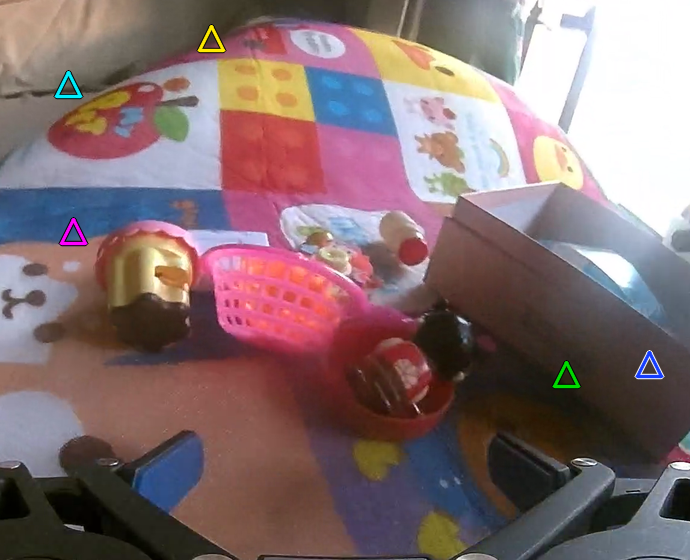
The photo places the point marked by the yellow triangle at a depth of 1004 millimetres.
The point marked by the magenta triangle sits 273 millimetres from the camera.
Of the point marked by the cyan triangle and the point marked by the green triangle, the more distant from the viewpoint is the point marked by the cyan triangle.
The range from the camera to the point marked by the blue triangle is 203 millimetres.
